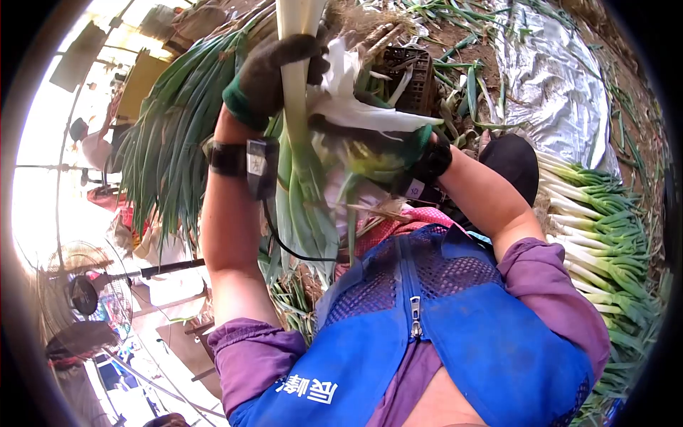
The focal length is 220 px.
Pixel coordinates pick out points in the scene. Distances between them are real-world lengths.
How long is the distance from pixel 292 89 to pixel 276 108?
35 millimetres

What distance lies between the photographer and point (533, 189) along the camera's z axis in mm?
339

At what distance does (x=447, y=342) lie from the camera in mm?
149

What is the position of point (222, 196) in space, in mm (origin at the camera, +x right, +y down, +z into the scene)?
(-144, -27, 226)

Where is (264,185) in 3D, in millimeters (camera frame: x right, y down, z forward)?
(-89, -37, 225)

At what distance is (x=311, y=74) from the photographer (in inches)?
8.39

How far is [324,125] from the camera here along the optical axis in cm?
24.6

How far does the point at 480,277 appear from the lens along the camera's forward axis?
0.208 metres

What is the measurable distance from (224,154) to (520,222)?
15.00 inches

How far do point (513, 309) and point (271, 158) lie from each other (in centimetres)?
28.1

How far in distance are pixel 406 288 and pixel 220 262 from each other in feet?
0.746

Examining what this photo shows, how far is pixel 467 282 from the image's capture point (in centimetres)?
20.5

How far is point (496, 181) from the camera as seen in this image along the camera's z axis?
23.9 cm

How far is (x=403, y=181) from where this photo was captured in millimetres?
278

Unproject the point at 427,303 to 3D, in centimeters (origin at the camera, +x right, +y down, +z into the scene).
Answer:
(8.1, 8.3, 19.3)

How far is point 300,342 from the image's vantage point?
0.219 meters
